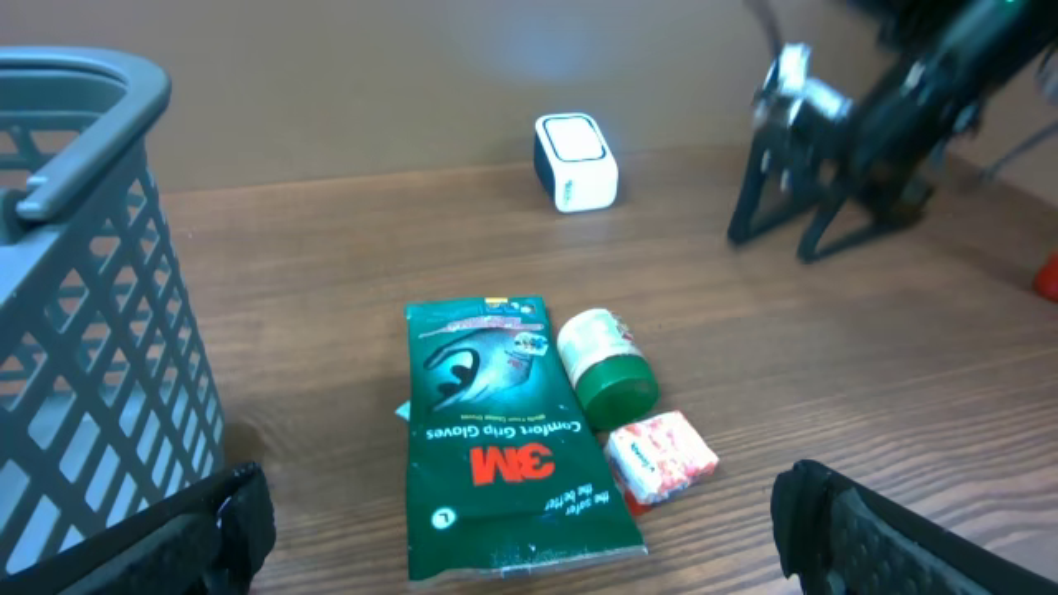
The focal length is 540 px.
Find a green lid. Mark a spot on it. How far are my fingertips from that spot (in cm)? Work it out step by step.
Where the fingertips would meet: pixel (525, 489), depth ≈ 9.5 cm
Green lid: pixel (619, 382), depth ≈ 41.6 cm
Ahead = object depth - fingertip depth = 41.6 - 9.5 = 32.1 cm
Right of the fingertips ≈ 6.9 cm
Down from the fingertips ≈ 3.0 cm
Total distance = √(ahead² + right² + down²) = √(32.1² + 6.9² + 3.0²) = 33.0 cm
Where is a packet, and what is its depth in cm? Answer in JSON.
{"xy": [516, 506], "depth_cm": 33.7}
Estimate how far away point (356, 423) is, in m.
0.45
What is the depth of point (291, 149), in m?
0.71
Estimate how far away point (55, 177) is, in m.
0.18
